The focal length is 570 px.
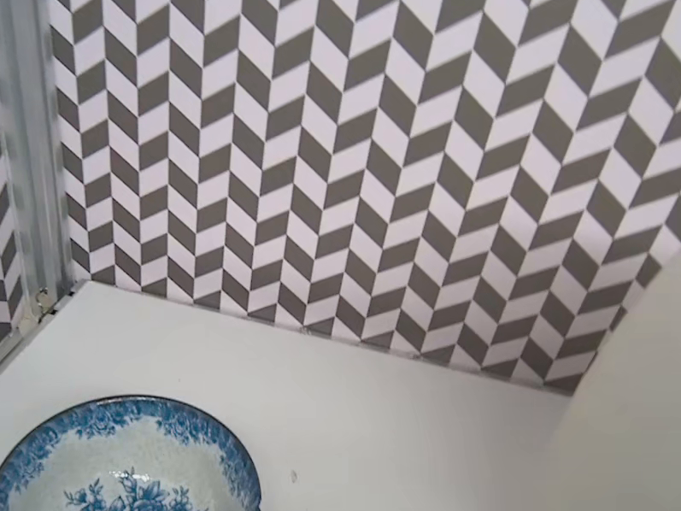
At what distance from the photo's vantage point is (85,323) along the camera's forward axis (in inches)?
17.10

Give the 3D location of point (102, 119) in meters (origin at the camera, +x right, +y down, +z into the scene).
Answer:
(-0.190, -0.102, 0.440)

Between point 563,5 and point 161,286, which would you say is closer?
point 563,5

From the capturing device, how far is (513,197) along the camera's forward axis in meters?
0.445

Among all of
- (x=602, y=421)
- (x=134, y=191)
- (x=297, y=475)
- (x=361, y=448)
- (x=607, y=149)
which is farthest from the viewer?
(x=134, y=191)

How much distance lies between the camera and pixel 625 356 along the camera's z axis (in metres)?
0.216

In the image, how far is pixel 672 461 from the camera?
0.627ft

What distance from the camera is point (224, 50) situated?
0.415m

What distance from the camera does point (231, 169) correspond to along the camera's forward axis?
1.487ft

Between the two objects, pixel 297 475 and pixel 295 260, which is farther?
pixel 295 260

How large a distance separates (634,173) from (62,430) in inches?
15.30

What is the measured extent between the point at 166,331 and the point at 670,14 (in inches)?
14.87

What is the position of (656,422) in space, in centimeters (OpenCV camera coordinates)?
(9.4, 4.9, 19.8)

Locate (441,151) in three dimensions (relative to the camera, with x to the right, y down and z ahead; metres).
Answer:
(0.065, -0.066, 0.436)

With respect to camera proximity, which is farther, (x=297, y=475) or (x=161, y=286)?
(x=161, y=286)

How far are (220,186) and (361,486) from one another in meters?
0.239

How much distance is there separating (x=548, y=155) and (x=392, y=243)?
0.116 metres

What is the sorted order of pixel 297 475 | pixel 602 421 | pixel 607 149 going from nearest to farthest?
1. pixel 602 421
2. pixel 297 475
3. pixel 607 149

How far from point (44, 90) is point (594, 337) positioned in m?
0.455

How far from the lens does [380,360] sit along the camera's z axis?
474 millimetres

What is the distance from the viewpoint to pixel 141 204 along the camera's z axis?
0.472 meters

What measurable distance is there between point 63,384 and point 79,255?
6.41 inches

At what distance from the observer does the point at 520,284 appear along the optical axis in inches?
18.72
